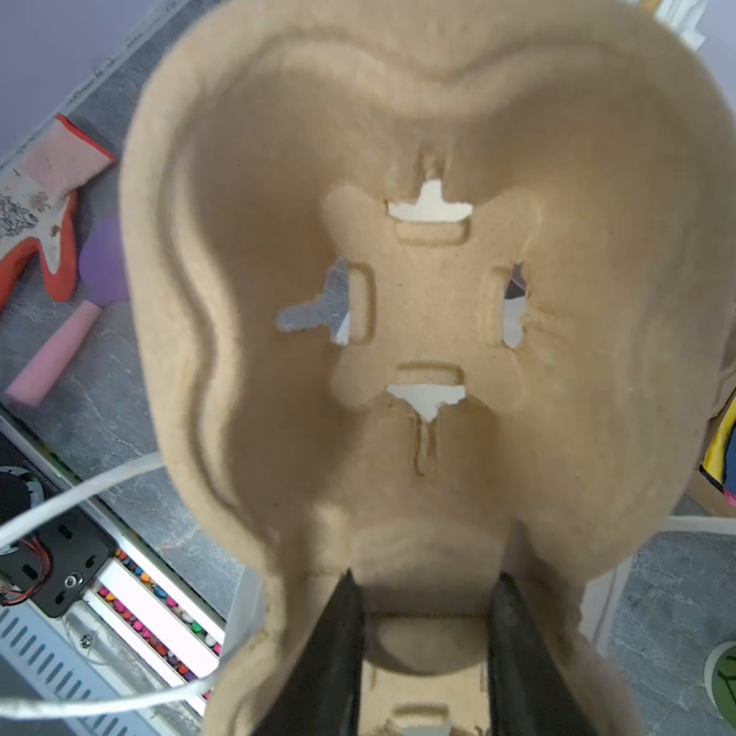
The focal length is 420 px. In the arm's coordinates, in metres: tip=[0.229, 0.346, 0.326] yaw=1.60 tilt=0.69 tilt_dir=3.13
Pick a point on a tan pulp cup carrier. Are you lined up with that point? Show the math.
Tan pulp cup carrier: at (309, 107)
Spot straight below the gripper: (417, 600)
Error right in the image: about -0.019 m
Error up in the image: about 0.080 m
Image right, in the arm's axes = (cos(yaw), sin(yaw)) = (cos(1.60), sin(1.60)) = (-0.029, 1.000)
Image up, in the arm's axes = (-sin(yaw), cos(yaw)) = (-1.000, -0.029)
Move = error right * image right + error up * image up = -0.019 * (-0.029, 1.000) + 0.080 * (-1.000, -0.029) = (-0.079, -0.021) m
Target = tip + move = (0.229, 0.346) + (-0.079, -0.021) = (0.150, 0.325) m
Length of the move = sqrt((-0.079)^2 + (-0.021)^2) = 0.082 m
Lined up (within 0.02 m)? 0.082 >= 0.02, so no
